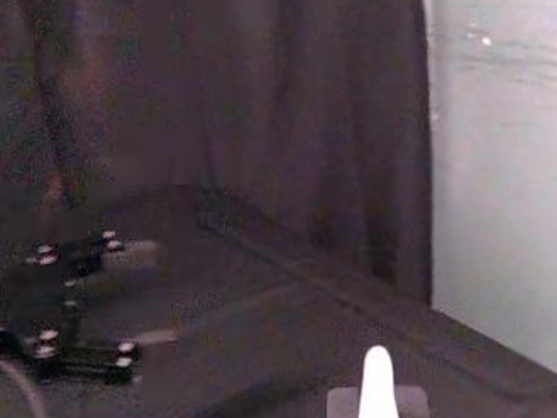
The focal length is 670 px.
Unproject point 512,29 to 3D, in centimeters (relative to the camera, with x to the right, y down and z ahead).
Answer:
(27.7, -21.2, 75.7)

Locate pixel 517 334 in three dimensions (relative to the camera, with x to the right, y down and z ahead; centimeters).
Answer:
(33.0, 17.3, 91.1)

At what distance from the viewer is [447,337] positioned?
1.786ft

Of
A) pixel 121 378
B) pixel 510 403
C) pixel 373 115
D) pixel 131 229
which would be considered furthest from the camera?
pixel 373 115

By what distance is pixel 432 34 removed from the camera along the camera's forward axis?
86.2 centimetres

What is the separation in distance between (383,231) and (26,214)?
1.563 feet

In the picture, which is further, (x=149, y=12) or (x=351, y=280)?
(x=149, y=12)

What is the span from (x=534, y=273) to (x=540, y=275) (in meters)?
0.011

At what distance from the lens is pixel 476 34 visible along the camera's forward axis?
801 millimetres

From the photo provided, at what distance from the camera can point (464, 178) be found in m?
0.900

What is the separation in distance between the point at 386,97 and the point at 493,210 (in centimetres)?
20.9

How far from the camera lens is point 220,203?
798 millimetres

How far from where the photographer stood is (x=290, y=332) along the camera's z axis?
57.0 centimetres

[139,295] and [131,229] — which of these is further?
[131,229]

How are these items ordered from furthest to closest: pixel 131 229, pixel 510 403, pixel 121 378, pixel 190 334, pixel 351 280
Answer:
pixel 131 229
pixel 351 280
pixel 190 334
pixel 510 403
pixel 121 378

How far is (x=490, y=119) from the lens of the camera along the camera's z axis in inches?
32.73

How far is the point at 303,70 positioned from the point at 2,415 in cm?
55.3

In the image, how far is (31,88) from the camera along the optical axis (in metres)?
0.771

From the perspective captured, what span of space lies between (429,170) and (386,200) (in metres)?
0.074

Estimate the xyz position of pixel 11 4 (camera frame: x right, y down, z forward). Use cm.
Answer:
(-28.9, -22.3, 73.0)

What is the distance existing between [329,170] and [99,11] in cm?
37.5

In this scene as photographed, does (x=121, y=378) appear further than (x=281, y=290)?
No

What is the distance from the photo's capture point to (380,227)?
0.968 m
